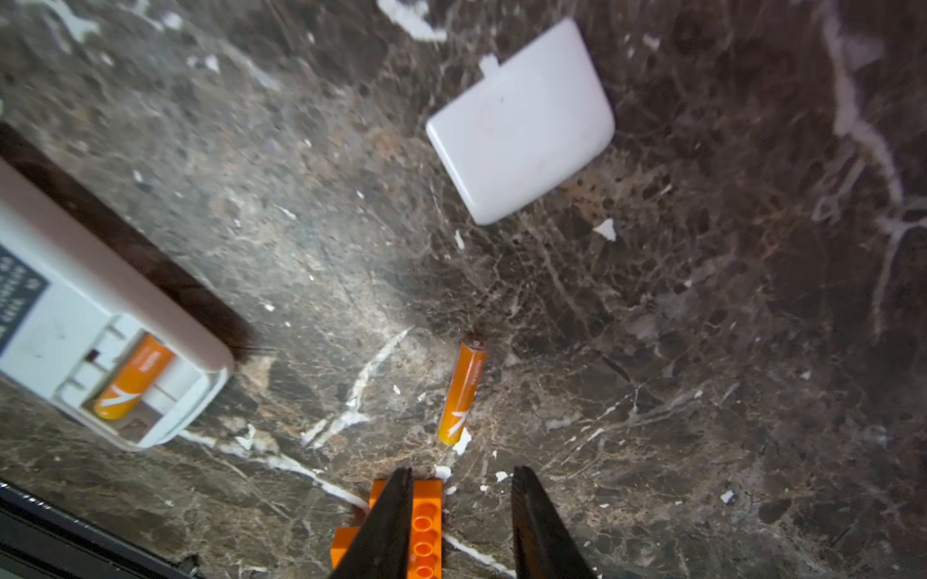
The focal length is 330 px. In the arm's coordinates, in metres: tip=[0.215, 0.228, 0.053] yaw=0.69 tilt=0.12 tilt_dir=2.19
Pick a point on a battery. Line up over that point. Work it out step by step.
Battery: at (471, 358)
Going straight down, the gripper lands at: (455, 410)
Offset right in the picture ≈ 0.006 m
Offset up in the picture ≈ 0.021 m
Picture right, in the arm's axes = (cos(yaw), sin(yaw)) = (cos(0.69), sin(0.69)) = (0.771, 0.637)
Picture up, in the arm's axes = (-sin(yaw), cos(yaw)) = (-0.637, 0.771)
Move = offset right * picture right + offset up * picture up = 0.006 * (0.771, 0.637) + 0.021 * (-0.637, 0.771) = (-0.009, 0.020) m
New position = tip + move = (0.215, 0.228) + (-0.009, 0.020) = (0.206, 0.248) m
Length of the move = sqrt((-0.009)^2 + 0.020^2) = 0.022 m
Lined up before the move (within 0.02 m)? 0.022 >= 0.02, so no
